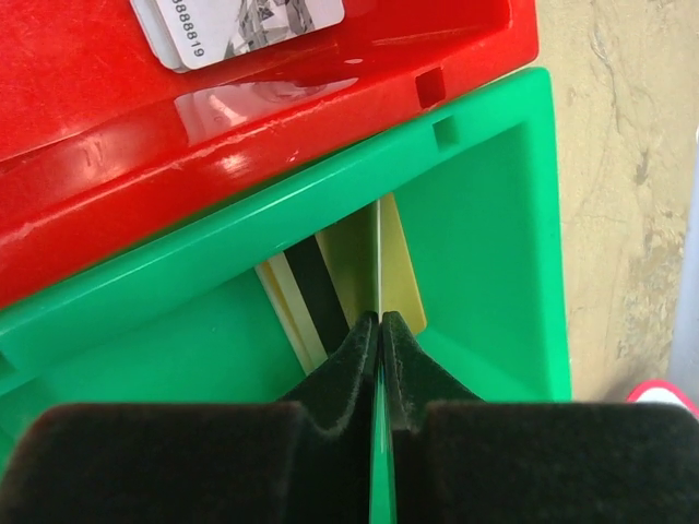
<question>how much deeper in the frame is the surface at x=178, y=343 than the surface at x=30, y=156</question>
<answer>0.038 m.</answer>
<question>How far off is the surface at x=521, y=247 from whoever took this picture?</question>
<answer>0.134 m.</answer>
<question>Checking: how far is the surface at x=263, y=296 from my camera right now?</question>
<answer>0.176 m.</answer>
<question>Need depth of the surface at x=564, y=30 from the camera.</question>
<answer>0.218 m.</answer>
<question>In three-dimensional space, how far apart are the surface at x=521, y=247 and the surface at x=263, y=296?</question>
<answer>0.092 m.</answer>
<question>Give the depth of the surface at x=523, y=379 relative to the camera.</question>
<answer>0.167 m.</answer>
